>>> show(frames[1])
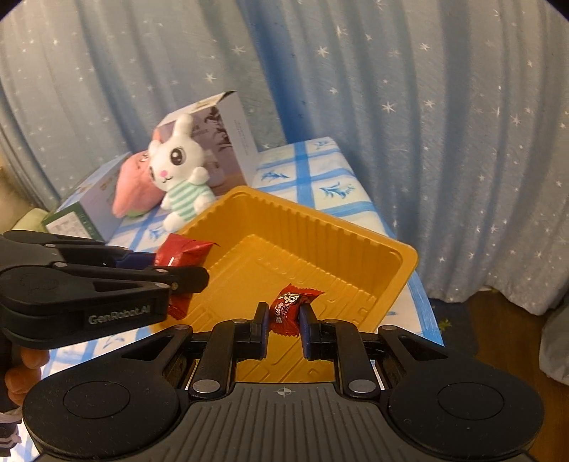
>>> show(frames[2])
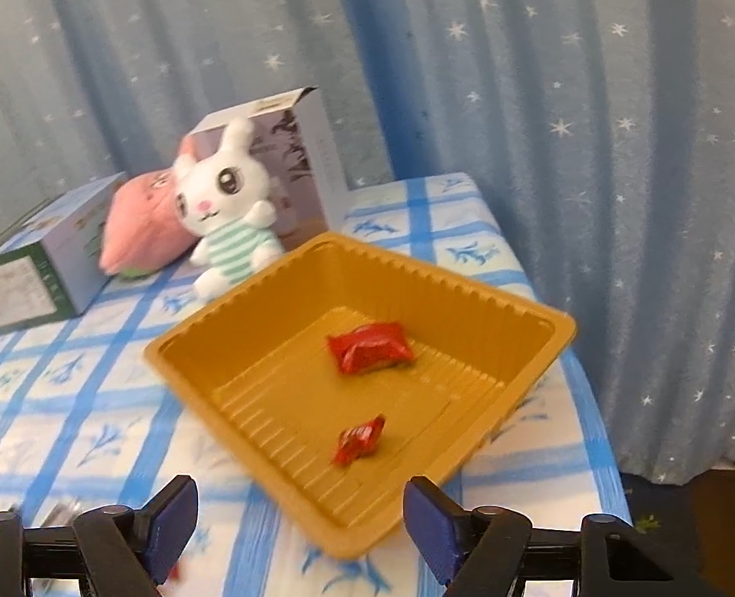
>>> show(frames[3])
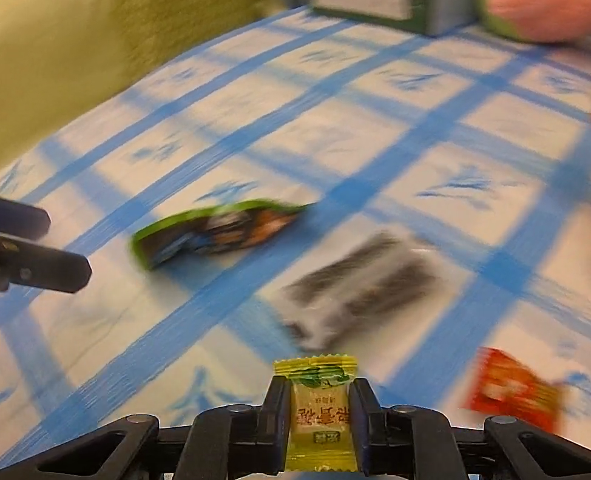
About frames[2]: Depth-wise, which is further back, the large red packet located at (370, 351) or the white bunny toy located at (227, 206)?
white bunny toy
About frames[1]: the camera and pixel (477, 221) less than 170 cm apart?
Yes
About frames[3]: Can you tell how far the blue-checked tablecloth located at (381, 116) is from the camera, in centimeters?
37.2
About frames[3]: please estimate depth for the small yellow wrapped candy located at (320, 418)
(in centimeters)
12.6
